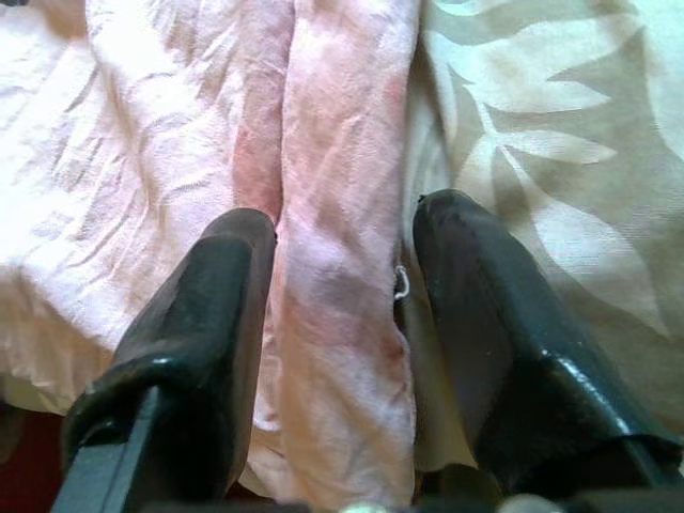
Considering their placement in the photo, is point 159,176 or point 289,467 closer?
point 289,467

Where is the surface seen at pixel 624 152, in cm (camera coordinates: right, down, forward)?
(5.8, -2.0, 8.5)

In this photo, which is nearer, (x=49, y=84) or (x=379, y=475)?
(x=379, y=475)

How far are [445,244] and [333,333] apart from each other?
36mm

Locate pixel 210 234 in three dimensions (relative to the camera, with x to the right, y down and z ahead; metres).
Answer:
(-0.023, -0.003, 0.078)

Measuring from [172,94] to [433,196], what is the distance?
102 mm

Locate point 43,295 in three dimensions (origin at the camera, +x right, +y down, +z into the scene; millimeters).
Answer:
(-114, 16, 163)

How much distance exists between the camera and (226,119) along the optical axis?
13.5 centimetres

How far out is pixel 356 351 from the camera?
0.10 m

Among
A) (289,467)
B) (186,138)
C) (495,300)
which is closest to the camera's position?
(495,300)

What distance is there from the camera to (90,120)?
0.563 feet

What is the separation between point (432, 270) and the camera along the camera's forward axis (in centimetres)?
9.4

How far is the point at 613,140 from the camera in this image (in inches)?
3.41

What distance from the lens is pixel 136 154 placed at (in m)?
0.15

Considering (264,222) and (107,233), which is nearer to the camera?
(264,222)

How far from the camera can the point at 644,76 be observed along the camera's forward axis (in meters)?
0.09

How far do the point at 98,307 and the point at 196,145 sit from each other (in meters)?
0.07

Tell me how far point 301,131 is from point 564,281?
0.07 meters

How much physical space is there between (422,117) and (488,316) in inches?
2.22

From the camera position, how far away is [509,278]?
0.07 metres

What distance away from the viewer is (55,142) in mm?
175

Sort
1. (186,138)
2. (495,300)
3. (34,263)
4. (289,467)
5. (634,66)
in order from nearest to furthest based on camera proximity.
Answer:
1. (495,300)
2. (634,66)
3. (289,467)
4. (186,138)
5. (34,263)

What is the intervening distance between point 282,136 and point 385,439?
85 millimetres
